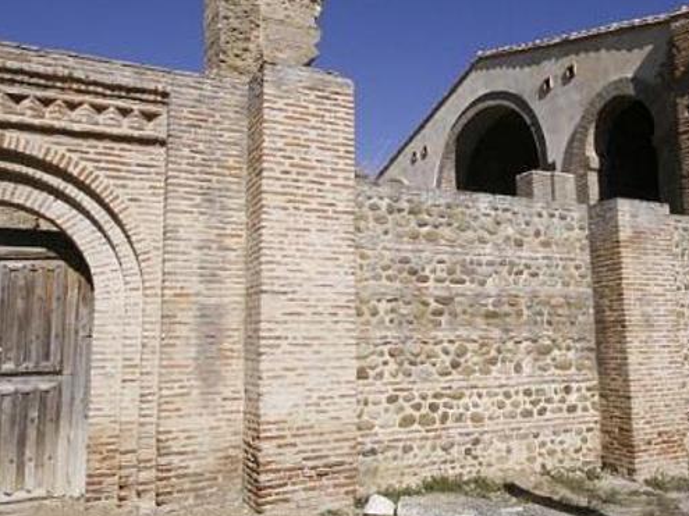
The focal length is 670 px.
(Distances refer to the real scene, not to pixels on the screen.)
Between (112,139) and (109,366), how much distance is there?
6.94ft

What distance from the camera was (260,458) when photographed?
604 centimetres

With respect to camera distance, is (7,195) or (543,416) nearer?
(7,195)

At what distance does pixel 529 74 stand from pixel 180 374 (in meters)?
12.8

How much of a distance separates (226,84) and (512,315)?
4.11 metres

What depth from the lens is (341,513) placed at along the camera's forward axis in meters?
6.09

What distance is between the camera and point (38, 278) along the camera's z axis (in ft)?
21.8

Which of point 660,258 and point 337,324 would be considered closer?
point 337,324

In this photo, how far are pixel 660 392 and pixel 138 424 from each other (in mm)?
5899

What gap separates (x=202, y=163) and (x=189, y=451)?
2712mm

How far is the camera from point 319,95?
6809 millimetres

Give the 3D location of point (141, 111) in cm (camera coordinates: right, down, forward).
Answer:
(-193, -140, 656)

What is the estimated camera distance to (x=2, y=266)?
258 inches

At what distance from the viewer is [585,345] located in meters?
8.16

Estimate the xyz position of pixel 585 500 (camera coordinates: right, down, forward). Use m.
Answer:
(2.48, 2.49, 6.79)

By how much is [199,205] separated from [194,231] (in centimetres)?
27

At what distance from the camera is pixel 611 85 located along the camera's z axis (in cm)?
1380

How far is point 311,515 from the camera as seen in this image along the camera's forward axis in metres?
6.03

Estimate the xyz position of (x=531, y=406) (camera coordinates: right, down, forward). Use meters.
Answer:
(2.19, 1.74, 7.75)

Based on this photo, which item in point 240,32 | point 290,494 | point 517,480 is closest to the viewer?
point 290,494

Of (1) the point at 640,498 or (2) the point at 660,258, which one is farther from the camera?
(2) the point at 660,258

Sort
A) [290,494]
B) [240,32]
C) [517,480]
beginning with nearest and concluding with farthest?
[290,494] → [517,480] → [240,32]

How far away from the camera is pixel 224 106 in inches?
268
